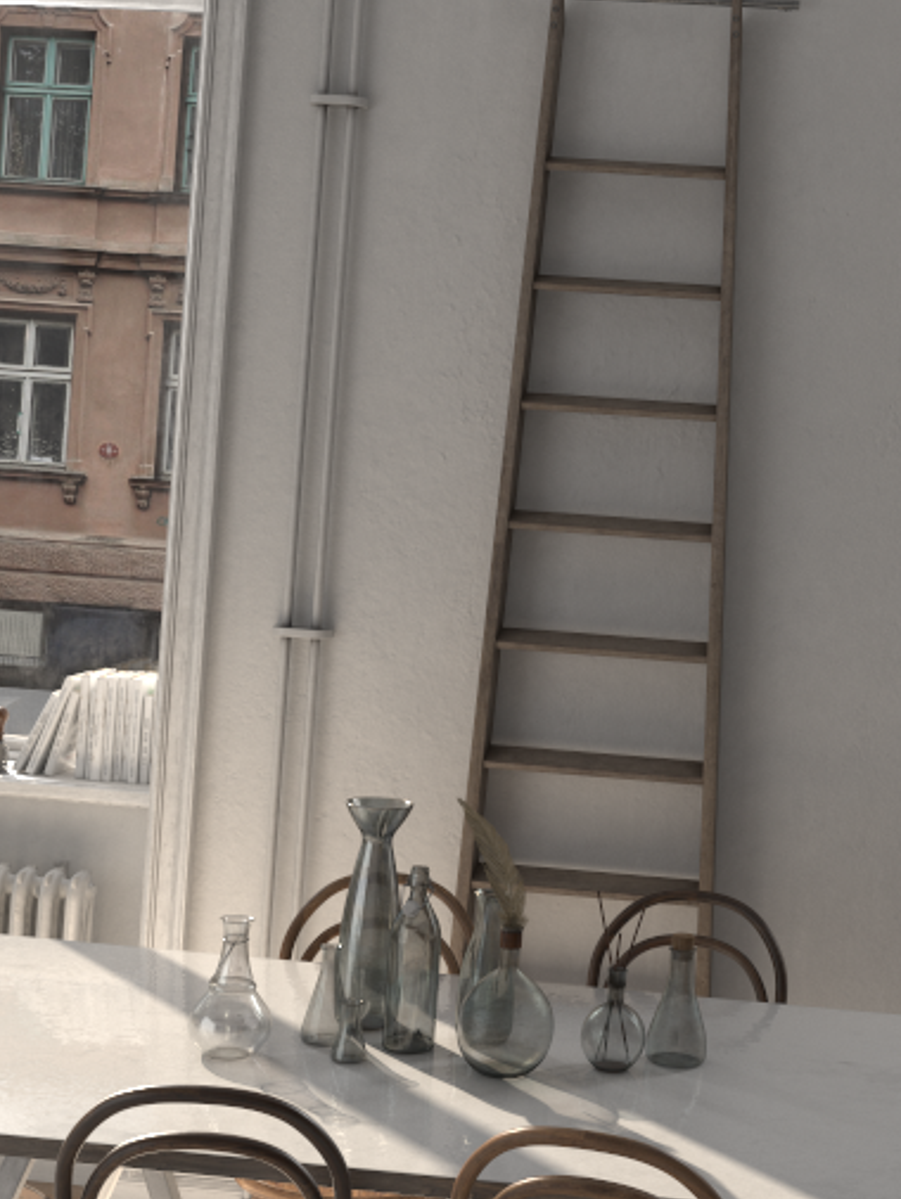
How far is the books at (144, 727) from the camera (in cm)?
501.6
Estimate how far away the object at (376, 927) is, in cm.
360.5
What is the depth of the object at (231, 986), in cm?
337.9
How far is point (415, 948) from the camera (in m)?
3.443
